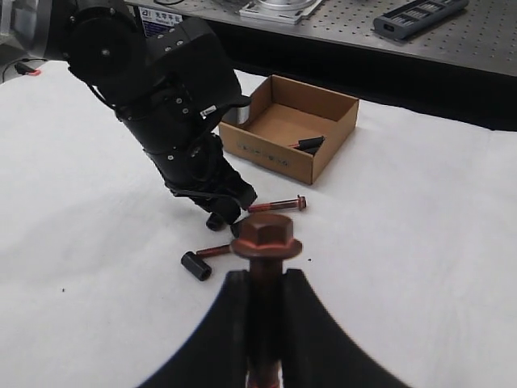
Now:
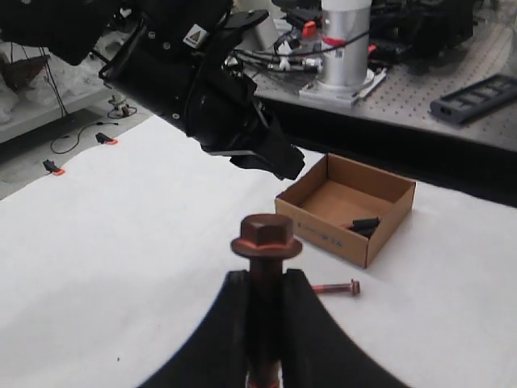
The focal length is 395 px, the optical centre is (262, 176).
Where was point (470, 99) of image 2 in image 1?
[412, 15]
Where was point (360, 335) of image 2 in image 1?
[307, 246]
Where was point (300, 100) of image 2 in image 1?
[241, 20]
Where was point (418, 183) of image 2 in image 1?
[361, 100]
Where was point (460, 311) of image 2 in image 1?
[399, 217]
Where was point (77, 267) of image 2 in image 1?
[8, 204]
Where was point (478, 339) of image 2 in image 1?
[415, 240]
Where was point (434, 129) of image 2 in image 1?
[377, 46]
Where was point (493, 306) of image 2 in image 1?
[429, 211]
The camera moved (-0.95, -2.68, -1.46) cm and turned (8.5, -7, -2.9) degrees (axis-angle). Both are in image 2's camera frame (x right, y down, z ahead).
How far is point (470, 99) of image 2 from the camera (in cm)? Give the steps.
Same point in image 1: (412, 15)
Lens distortion: small
With the camera's turn undone = (412, 15) rotated by (-8.5, 7, 2.9) degrees = (468, 82)
Shift in y = 82 - 99 = -17 px
Pixels from centre = 82 - 176 = -94 px
Depth = (focal length × move down - pixels from centre × move ahead) / shift = (395 × (-2.68) - (-94) × (-1.46)) / (-17) = (-1058.6 - 137.24) / (-17) = -1195.84 / (-17) = 70.3 cm
